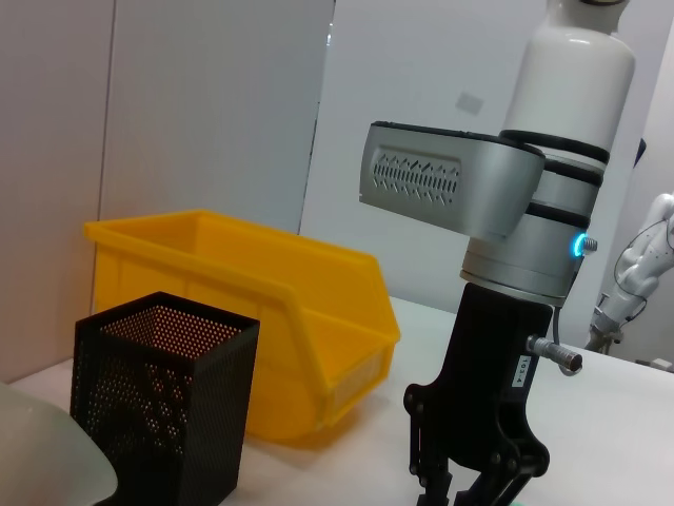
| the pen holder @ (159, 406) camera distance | 32.0 centimeters |
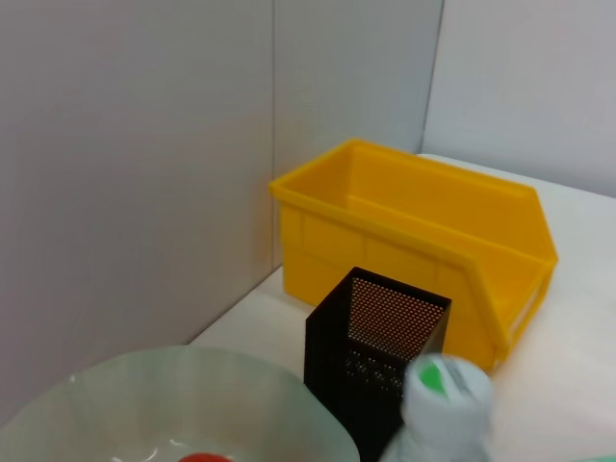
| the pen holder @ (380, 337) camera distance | 42.2 centimeters |
